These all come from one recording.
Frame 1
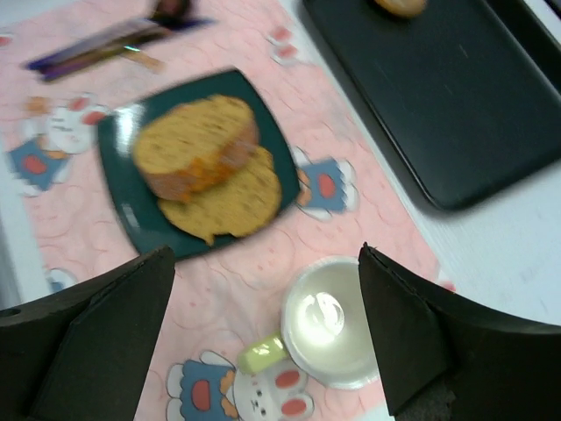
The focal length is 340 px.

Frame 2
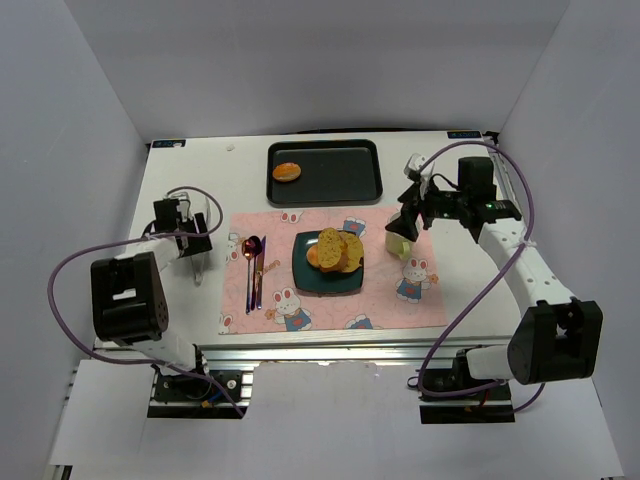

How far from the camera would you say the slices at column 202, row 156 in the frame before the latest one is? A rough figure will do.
The slices at column 202, row 156 in the frame before the latest one sits about 29 centimeters away.
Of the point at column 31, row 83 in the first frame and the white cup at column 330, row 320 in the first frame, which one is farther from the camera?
Probably the point at column 31, row 83 in the first frame.
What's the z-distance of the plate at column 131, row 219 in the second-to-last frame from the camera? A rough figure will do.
Maybe 34 centimeters.
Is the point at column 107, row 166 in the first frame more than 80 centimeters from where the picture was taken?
no
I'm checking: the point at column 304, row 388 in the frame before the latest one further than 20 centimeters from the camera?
yes
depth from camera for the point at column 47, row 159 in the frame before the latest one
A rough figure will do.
Close to 37 centimeters.
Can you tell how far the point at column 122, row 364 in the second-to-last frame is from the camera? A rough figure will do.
The depth is 10 centimeters.
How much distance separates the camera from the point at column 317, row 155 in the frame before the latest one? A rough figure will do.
38 centimeters.
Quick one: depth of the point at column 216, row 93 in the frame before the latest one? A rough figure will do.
I'd say 37 centimeters.
